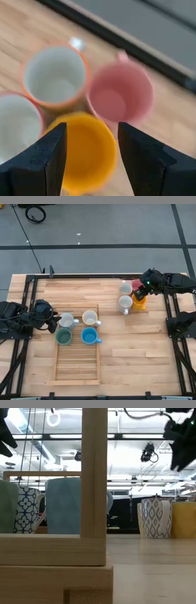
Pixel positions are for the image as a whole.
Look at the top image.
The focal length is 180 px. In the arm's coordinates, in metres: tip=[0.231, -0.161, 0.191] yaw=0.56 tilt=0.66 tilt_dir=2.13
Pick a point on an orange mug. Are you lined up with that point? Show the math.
Orange mug: at (83, 149)
Spot straight below the gripper: (85, 141)
Offset right in the picture ~ -0.004 m
Offset up in the picture ~ -0.010 m
Picture right, in the arm's axes = (cos(yaw), sin(yaw)) = (cos(0.56), sin(0.56)) = (0.847, 0.531)
Picture up, in the arm's axes = (-sin(yaw), cos(yaw)) = (-0.531, 0.847)
Move = offset right * picture right + offset up * picture up = -0.004 * (0.847, 0.531) + (-0.010) * (-0.531, 0.847) = (0.002, -0.011) m
Target = tip + move = (0.231, -0.161) + (0.002, -0.011) = (0.233, -0.172) m
Length of the move = sqrt(0.002**2 + (-0.011)**2) = 0.011 m
Lined up (within 0.02 m)? 0.011 < 0.02, so yes
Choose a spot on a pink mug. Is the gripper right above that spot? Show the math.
Pink mug: at (119, 98)
Spot straight below the gripper: (85, 141)
Offset right in the picture ~ 0.064 m
Offset up in the picture ~ 0.079 m
Picture right, in the arm's axes = (cos(yaw), sin(yaw)) = (cos(0.56), sin(0.56)) = (0.847, 0.531)
Picture up, in the arm's axes = (-sin(yaw), cos(yaw)) = (-0.531, 0.847)
Move = offset right * picture right + offset up * picture up = 0.064 * (0.847, 0.531) + 0.079 * (-0.531, 0.847) = (0.012, 0.101) m
Target = tip + move = (0.231, -0.161) + (0.012, 0.101) = (0.243, -0.060) m
Length of the move = sqrt(0.012**2 + 0.101**2) = 0.102 m
Lined up (within 0.02 m)? 0.102 >= 0.02, so no
